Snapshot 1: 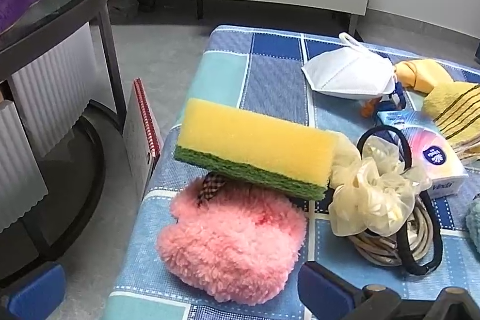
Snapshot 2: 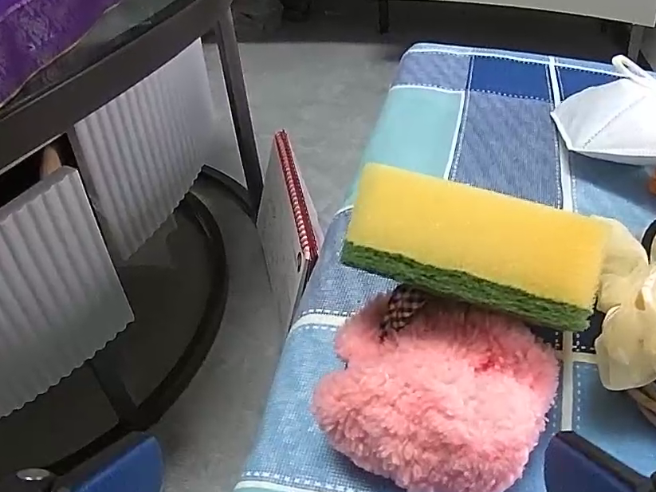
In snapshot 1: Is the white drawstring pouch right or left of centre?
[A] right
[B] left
A
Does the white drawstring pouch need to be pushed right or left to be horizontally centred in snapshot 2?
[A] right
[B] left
B
